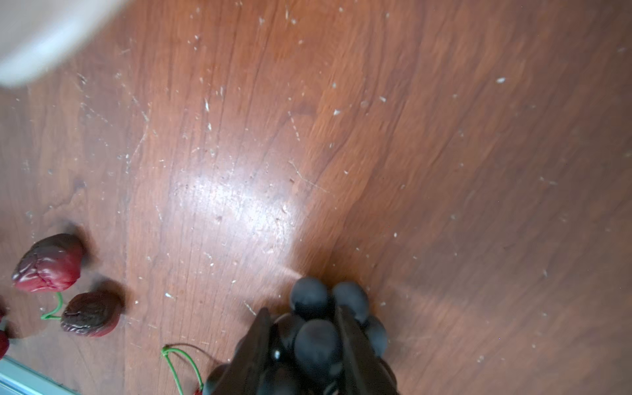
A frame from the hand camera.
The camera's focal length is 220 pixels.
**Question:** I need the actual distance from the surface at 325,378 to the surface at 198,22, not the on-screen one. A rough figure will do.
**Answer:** 13 centimetres

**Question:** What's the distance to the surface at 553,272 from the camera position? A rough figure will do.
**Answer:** 9 centimetres

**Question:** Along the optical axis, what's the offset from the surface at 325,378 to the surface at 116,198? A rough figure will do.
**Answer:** 5 centimetres

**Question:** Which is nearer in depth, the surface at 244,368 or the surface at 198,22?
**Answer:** the surface at 244,368

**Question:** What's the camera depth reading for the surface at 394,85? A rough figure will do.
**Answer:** 8 centimetres

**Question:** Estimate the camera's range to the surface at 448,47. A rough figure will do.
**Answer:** 8 centimetres

